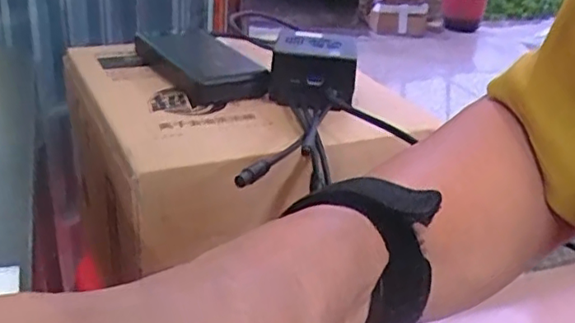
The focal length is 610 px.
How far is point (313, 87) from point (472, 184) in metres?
0.287

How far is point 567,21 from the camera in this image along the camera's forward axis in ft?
0.890

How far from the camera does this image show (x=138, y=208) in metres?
0.424

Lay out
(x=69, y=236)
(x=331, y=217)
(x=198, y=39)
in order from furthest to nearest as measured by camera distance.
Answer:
(x=69, y=236), (x=198, y=39), (x=331, y=217)

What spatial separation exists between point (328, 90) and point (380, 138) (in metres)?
0.060

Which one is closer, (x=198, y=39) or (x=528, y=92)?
(x=528, y=92)

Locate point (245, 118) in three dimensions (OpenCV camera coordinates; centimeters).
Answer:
(-3.5, -3.6, 50.7)

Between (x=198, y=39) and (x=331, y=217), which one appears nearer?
(x=331, y=217)

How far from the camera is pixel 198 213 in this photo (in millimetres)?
445

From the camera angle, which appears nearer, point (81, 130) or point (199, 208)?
point (199, 208)

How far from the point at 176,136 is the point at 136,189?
6.5 centimetres

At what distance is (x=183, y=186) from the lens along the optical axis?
43.3 cm

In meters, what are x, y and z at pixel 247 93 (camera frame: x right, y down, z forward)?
(-0.035, -0.059, 0.532)

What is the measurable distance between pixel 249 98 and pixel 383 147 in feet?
0.408

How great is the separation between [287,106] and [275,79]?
0.084ft

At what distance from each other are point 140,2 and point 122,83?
279mm

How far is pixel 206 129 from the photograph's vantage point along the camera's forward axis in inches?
18.81

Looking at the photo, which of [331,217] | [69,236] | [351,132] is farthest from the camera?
[69,236]

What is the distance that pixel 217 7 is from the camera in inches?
31.89

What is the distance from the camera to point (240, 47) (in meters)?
0.645

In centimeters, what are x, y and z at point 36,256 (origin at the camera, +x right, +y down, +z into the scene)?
(-36.3, 13.8, 88.4)

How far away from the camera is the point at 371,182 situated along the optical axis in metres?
0.213

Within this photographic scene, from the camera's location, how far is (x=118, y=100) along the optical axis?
55.5cm
